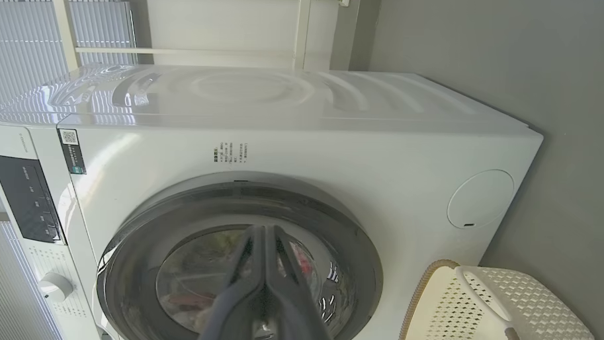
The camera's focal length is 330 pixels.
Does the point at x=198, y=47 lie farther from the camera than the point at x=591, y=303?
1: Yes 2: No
1
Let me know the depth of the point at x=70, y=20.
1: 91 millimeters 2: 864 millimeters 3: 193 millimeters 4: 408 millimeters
2
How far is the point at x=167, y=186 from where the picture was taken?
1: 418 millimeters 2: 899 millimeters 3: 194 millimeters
1
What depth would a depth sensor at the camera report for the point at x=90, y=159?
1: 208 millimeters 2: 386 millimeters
2
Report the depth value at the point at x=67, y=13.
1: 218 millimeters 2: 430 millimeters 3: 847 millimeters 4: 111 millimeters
3
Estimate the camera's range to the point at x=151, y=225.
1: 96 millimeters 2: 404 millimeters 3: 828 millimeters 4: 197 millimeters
2
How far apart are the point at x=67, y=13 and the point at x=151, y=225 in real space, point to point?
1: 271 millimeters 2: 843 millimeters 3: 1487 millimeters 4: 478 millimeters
2
